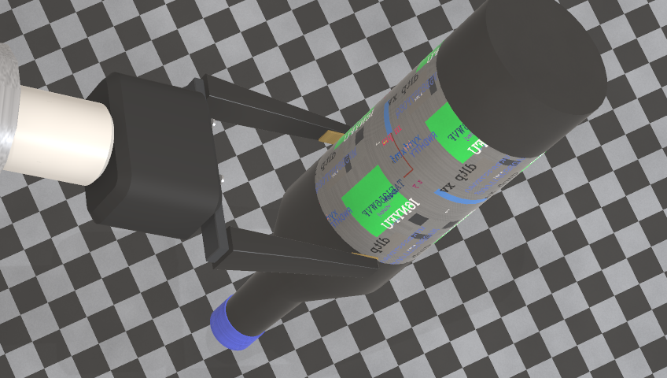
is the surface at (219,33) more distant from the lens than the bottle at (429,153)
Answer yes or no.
Yes.
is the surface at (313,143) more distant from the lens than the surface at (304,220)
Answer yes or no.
Yes.
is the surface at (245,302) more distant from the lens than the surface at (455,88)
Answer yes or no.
Yes.
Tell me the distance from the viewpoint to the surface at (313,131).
Around 95.2 cm.
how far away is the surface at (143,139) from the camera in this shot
Around 84.8 cm.
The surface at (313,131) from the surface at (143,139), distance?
Around 13.2 cm.
